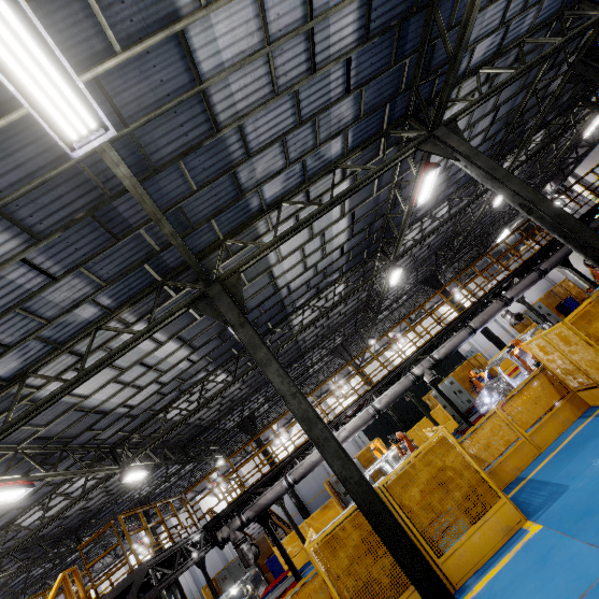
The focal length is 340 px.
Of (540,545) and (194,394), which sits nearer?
(540,545)

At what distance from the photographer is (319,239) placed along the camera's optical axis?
41.8 ft

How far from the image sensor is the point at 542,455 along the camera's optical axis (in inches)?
357

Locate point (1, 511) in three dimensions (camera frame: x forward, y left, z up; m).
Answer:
(12.95, 11.31, -8.04)

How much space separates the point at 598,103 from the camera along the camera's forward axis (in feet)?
62.9

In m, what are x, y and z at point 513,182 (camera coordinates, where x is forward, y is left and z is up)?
(8.72, -5.39, 2.95)

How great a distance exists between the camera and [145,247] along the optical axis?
780 cm

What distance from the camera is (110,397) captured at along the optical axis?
11.7 m

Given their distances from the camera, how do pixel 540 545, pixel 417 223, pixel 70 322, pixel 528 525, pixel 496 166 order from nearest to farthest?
1. pixel 540 545
2. pixel 528 525
3. pixel 70 322
4. pixel 496 166
5. pixel 417 223

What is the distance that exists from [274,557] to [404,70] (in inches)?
881

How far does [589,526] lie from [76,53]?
34.3ft

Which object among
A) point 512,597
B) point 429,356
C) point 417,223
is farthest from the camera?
point 417,223

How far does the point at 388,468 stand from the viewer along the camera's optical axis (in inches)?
533

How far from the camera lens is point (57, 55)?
10.7ft

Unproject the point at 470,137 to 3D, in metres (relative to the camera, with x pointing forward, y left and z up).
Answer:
(14.38, -7.10, 6.75)

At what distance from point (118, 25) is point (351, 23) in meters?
4.48

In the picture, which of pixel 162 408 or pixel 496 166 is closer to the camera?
pixel 496 166

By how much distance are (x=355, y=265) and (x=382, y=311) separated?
795 cm

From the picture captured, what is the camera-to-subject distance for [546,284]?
39.2 m

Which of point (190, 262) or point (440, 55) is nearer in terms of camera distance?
point (190, 262)

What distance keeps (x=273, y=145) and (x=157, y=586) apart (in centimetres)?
1103

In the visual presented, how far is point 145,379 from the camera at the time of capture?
12341 mm

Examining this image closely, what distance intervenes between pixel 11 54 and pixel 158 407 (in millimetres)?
14118
